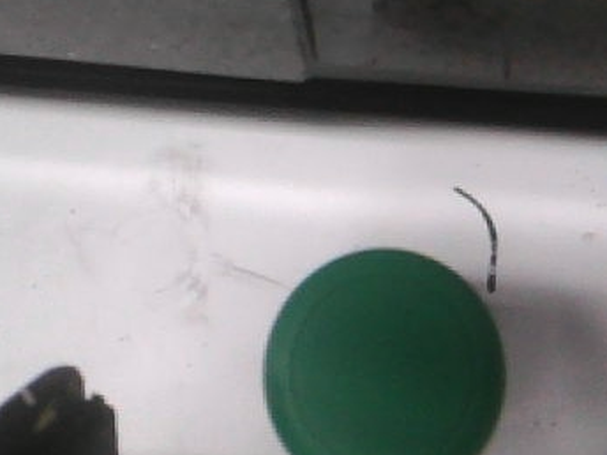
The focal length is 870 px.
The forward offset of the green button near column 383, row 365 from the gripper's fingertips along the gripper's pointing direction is 1.9 centimeters.
